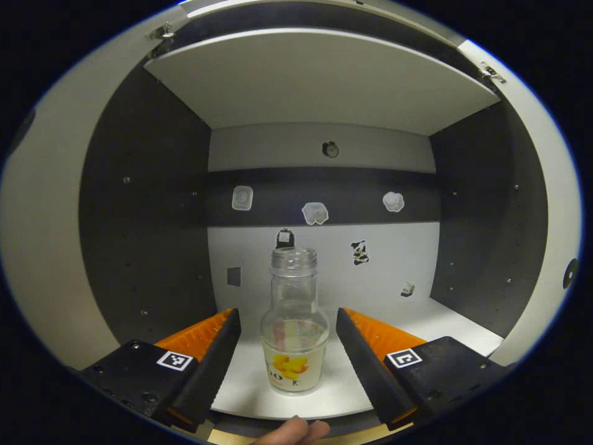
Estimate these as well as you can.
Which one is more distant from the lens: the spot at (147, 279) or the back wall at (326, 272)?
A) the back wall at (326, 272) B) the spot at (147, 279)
A)
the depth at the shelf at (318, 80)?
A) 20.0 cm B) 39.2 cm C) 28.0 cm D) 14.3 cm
A)
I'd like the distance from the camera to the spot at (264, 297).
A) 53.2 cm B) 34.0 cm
B)
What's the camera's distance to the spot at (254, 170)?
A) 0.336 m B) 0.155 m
A)
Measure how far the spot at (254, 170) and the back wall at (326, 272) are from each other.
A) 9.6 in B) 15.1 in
A)
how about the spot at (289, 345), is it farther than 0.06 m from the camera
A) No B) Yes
B)
